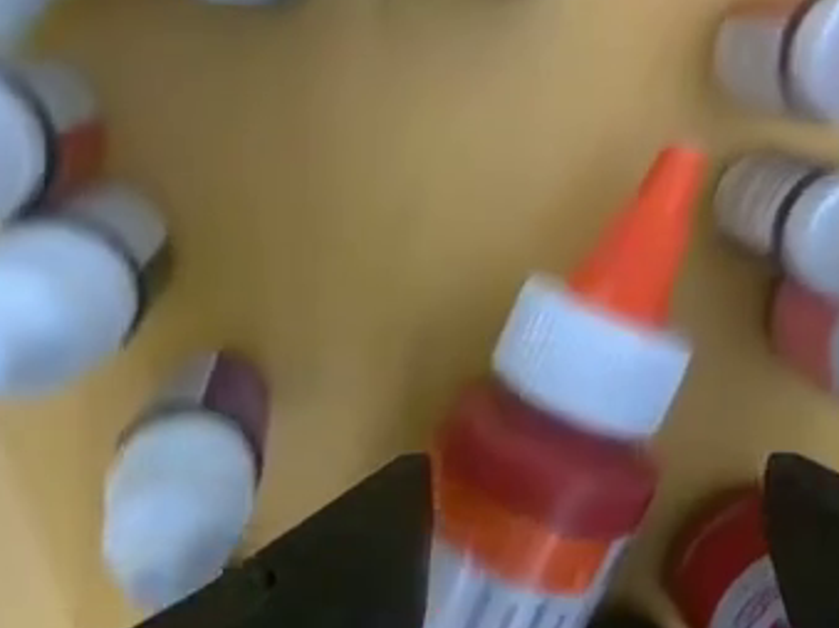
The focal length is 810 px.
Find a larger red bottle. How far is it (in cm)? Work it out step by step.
Pixel: (545, 473)
Edge pixels: (449, 417), (642, 516)
Span in pixels = √((642 - 449)² + (516 - 417)²) = 217 px
Real span ≈ 3.1 cm
Depth = focal length × real span / span in pixels = 810 × 3.1 / 217 = 11.6 cm
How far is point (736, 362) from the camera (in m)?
0.150
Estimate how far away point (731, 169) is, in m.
0.133
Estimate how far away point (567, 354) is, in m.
0.110
